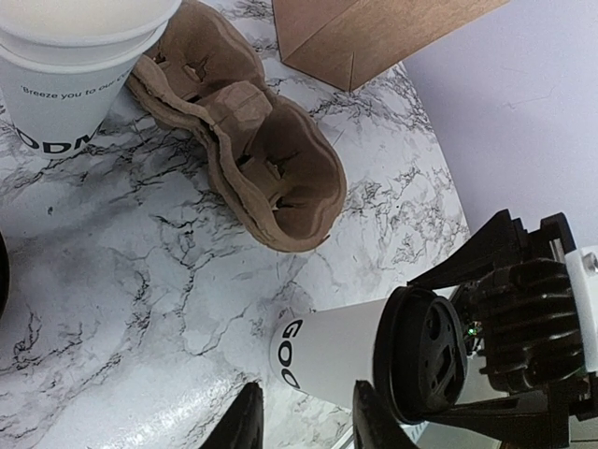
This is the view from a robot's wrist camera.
**Along the approach direction, how far is the brown paper bag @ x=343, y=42 past the fingertips in m?**
0.287m

**Which way is the brown paper bag from the gripper, left or right?**
right

**Based on the wrist camera, what up or down move of the end effector aligns it with the brown paper bag in m?**
up: 0.146m

